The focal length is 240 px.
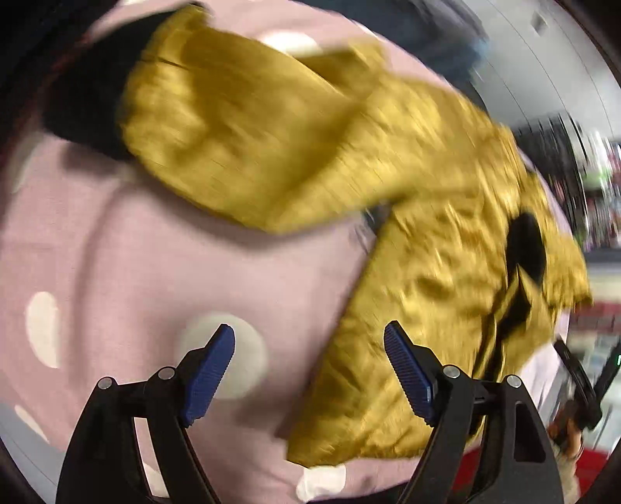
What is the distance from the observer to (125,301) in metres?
0.144

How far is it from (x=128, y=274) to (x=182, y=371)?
124mm

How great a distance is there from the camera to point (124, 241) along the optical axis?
144 mm

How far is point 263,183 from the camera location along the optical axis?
0.168 meters

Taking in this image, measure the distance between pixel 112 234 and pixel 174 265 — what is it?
60 mm

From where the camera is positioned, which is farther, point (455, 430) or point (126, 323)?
point (126, 323)

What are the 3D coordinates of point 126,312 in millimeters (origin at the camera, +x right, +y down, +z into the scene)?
(-143, 39, 144)

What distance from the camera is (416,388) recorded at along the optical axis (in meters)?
0.071

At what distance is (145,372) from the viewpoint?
0.478 feet

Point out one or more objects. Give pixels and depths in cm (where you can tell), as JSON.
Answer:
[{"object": "pink polka-dot bedspread", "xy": [128, 271], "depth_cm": 14.6}, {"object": "gold satin coat", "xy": [427, 252]}, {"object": "black fur cuff", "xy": [82, 97]}]

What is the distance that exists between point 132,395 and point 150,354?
119 millimetres

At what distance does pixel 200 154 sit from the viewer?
0.158 metres

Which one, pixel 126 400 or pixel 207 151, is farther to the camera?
pixel 207 151

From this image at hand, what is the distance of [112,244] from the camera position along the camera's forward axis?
0.456 feet

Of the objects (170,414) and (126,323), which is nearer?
(170,414)

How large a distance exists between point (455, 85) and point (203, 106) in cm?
107.7

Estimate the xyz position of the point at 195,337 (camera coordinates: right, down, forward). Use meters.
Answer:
(-0.089, 0.059, 0.166)

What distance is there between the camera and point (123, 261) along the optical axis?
14.4 cm
